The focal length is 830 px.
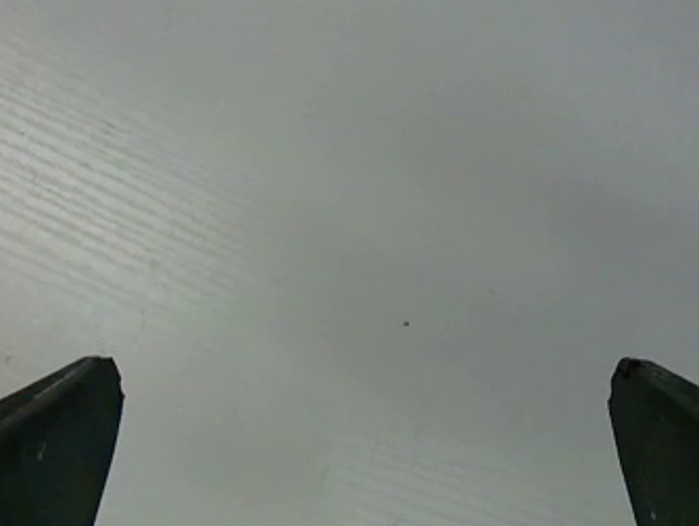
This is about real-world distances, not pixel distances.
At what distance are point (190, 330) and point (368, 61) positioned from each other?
0.388 feet

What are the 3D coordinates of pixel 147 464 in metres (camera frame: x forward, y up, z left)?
(0.254, -0.062, 0.062)

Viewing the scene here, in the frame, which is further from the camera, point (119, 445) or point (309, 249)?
point (309, 249)

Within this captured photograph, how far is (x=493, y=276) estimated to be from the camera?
0.965ft

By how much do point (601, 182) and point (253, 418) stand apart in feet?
0.52

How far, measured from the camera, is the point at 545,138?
312 millimetres

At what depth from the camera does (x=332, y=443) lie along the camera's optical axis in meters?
0.27

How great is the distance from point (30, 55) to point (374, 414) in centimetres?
16.7

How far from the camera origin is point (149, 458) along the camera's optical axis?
0.834 feet

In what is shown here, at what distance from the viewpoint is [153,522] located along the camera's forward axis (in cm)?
25.0

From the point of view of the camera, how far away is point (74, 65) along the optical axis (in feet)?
0.91

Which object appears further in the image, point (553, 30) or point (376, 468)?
point (553, 30)

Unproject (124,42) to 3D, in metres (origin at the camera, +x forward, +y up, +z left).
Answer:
(0.285, 0.076, 0.078)

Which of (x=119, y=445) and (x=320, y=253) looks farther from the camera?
(x=320, y=253)

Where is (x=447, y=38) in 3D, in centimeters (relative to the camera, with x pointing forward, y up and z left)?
(31.3, 8.6, -3.7)

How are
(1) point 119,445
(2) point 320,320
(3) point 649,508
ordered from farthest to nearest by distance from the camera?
(2) point 320,320, (1) point 119,445, (3) point 649,508

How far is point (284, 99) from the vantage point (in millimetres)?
293

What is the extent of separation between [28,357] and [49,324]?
0.039 feet

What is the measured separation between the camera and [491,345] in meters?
0.29

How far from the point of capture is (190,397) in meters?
0.26

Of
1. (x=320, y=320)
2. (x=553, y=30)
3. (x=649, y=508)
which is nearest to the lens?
(x=649, y=508)

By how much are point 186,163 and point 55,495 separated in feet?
0.56

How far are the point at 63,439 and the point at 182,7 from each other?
0.20m
